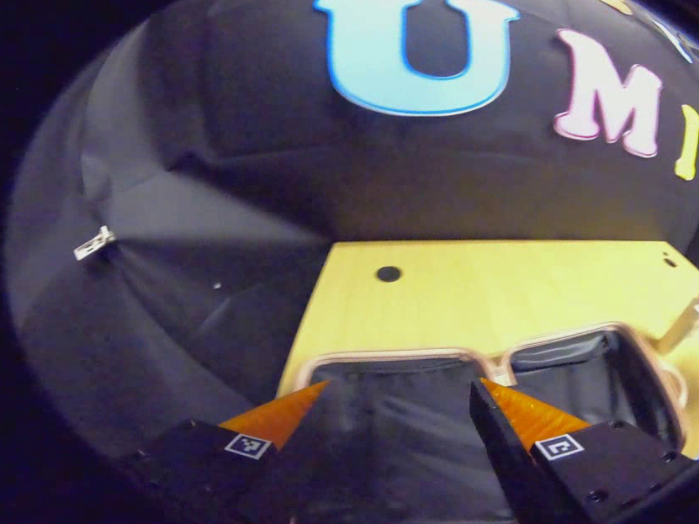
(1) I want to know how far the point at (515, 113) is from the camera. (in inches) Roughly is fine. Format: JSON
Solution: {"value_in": 13}
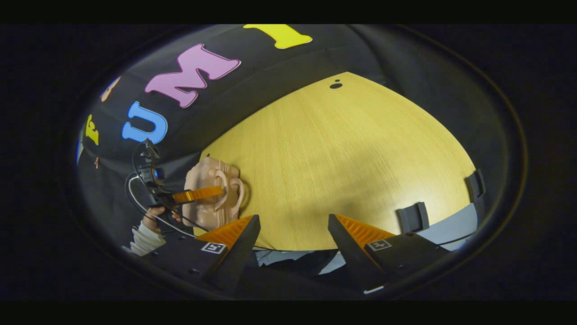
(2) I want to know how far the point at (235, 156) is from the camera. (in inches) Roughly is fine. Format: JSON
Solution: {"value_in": 23}
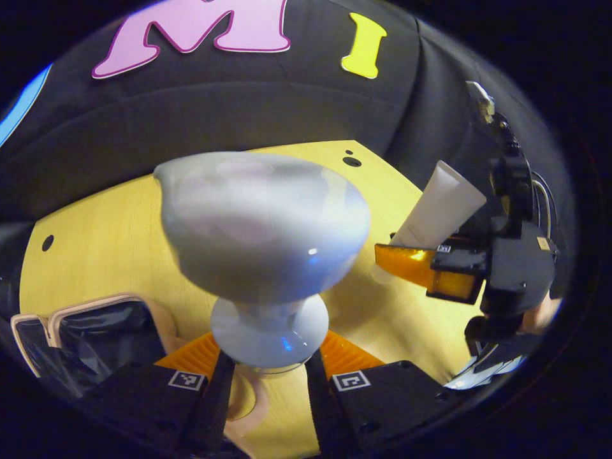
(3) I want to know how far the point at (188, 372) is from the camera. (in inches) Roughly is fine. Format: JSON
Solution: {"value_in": 2}
